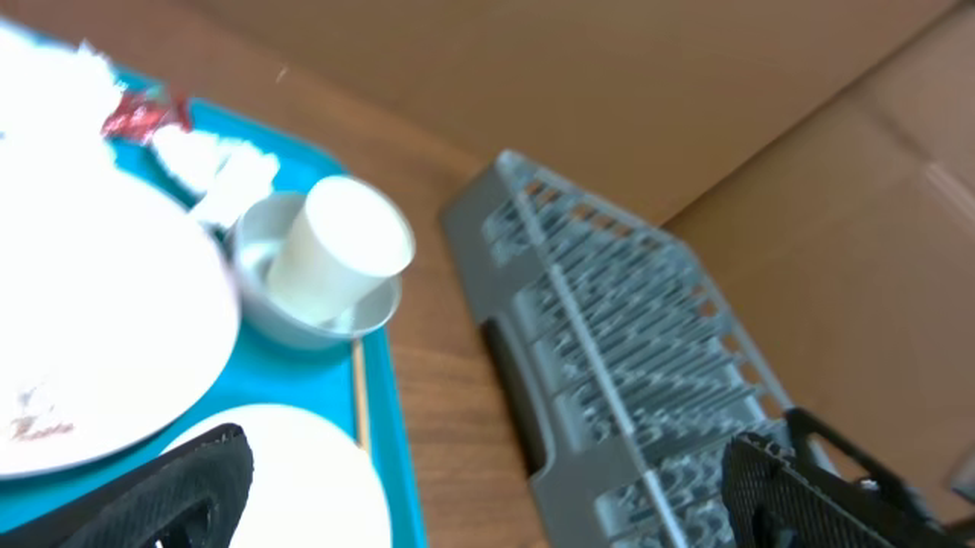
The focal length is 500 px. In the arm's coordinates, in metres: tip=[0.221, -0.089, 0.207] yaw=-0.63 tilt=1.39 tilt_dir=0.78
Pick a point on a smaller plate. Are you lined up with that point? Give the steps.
Smaller plate: pixel (291, 480)
Going straight down, the gripper lands: below the picture
Error right in the picture ≈ 0.029 m
Error up in the picture ≈ 0.079 m
Picture right, in the arm's axes = (cos(yaw), sin(yaw)) = (cos(-0.63), sin(-0.63)) = (0.808, -0.589)
Picture up, in the arm's axes = (-sin(yaw), cos(yaw)) = (0.589, 0.808)
Move = error right · picture right + error up · picture up = 0.029 · (0.808, -0.589) + 0.079 · (0.589, 0.808) = (0.070, 0.047) m
Goal = tip + move = (0.221, -0.089) + (0.070, 0.047) = (0.291, -0.042) m
Distance to move = √(0.070² + 0.047²) = 0.084 m
Lined up (within 0.02 m)? 0.084 ≥ 0.02, so no
